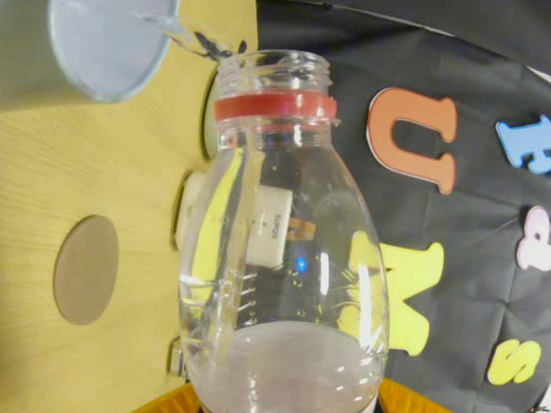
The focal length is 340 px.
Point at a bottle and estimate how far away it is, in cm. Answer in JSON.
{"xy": [282, 290], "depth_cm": 8.4}
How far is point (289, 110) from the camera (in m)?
0.084
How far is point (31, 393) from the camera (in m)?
0.167
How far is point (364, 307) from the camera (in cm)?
9.0
